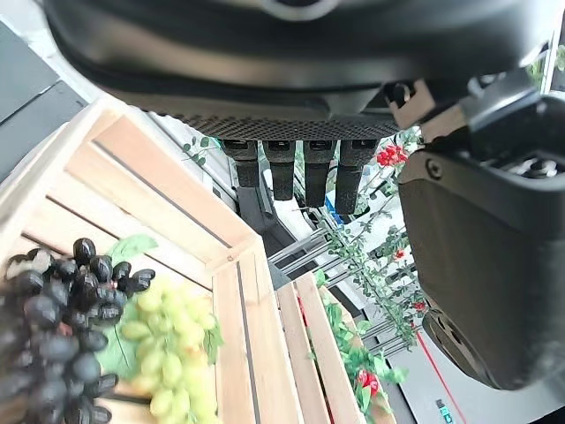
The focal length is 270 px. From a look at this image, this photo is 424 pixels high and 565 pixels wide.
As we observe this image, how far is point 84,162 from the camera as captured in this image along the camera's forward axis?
12.34 inches

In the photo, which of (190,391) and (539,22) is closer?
(539,22)

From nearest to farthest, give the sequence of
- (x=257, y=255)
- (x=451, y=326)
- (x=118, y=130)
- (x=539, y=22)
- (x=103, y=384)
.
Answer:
(x=539, y=22), (x=451, y=326), (x=103, y=384), (x=118, y=130), (x=257, y=255)

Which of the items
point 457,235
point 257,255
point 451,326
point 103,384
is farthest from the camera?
point 257,255

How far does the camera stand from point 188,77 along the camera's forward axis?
50 mm

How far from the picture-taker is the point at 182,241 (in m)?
0.43

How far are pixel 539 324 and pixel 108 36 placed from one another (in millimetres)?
110

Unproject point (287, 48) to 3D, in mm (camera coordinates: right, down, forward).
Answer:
(-1, -29, 45)

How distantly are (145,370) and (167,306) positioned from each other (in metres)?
0.07

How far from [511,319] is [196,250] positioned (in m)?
0.45

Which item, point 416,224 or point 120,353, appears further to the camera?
point 120,353

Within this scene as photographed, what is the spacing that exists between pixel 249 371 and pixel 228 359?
0.125 ft

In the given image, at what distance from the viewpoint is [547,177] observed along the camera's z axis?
0.163 ft

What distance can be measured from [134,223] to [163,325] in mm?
158

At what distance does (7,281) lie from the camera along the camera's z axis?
8.08 inches

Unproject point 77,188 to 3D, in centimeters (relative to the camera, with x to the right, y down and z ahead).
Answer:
(-25.7, -3.9, 31.4)

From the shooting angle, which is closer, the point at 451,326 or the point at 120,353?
the point at 451,326

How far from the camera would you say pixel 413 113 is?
59 millimetres

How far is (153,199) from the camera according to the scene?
37.2 centimetres

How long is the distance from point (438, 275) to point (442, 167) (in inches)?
1.40

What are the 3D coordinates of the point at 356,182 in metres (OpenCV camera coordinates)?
(0.036, -0.023, 0.156)

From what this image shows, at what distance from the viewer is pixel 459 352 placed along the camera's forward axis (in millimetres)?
98

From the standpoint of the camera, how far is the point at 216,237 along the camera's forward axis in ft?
1.50
